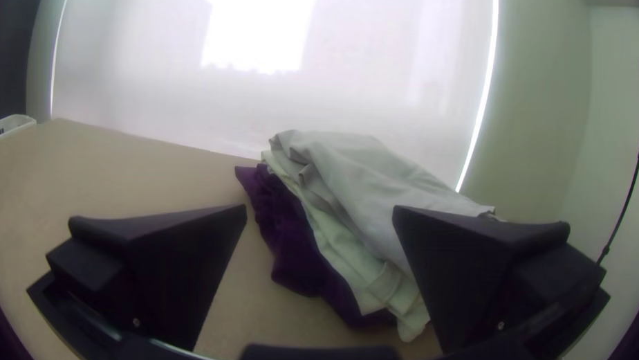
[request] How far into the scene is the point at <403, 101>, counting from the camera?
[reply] ~24.7 in.
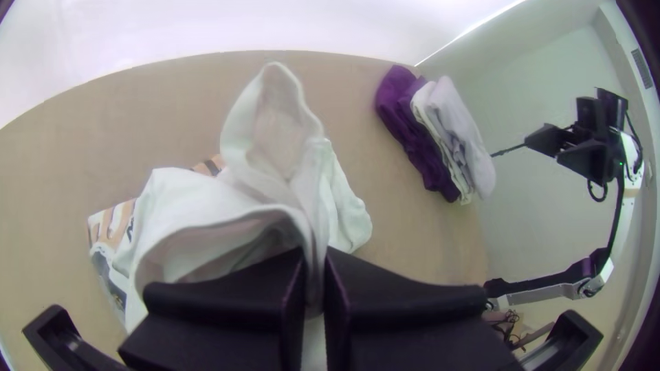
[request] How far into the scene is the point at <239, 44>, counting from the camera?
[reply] ~17.9 in.
